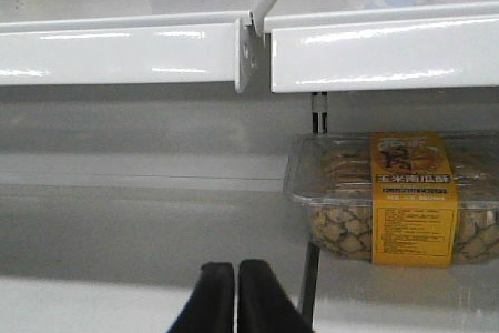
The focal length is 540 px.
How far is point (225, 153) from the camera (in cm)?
69.9
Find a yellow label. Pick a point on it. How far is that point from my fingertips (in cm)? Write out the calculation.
Where the fingertips would meet: at (238, 299), depth ≈ 12.0 cm
Yellow label: at (415, 198), depth ≈ 50.1 cm
Ahead = object depth − fingertip depth = 50.1 − 12.0 = 38.1 cm
Right of the fingertips ≈ 16.1 cm
Down from the fingertips ≈ 0.2 cm
Straight-line distance = √(ahead² + right² + down²) = √(38.1² + 16.1² + 0.2²) = 41.4 cm
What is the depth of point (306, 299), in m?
0.512
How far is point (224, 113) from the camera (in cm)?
67.4
